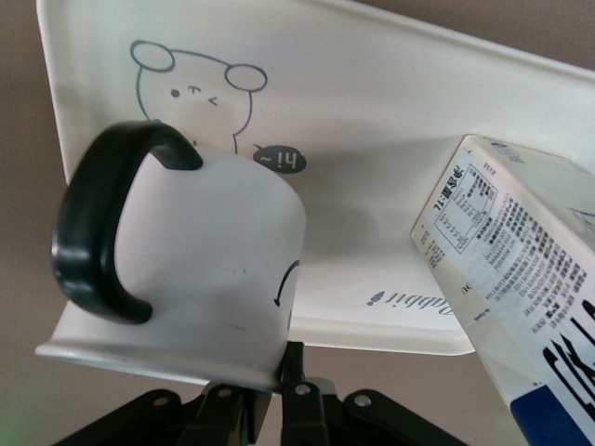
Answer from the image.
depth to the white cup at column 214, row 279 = 0.125 metres
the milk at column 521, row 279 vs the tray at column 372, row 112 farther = The tray
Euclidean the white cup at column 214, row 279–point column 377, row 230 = 0.128 metres
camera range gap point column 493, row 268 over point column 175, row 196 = 0.034 metres
